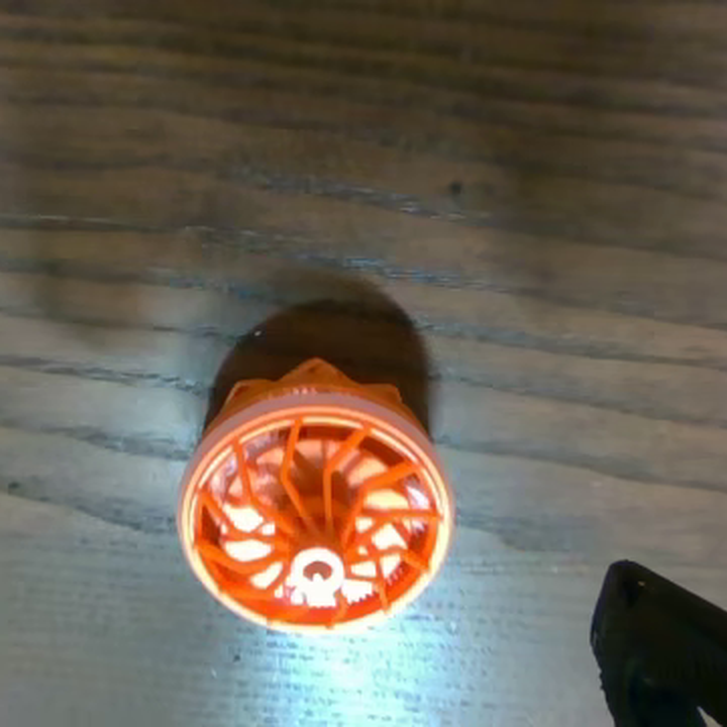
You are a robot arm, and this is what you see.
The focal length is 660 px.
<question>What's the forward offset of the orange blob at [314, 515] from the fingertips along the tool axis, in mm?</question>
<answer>approx. 24 millimeters</answer>
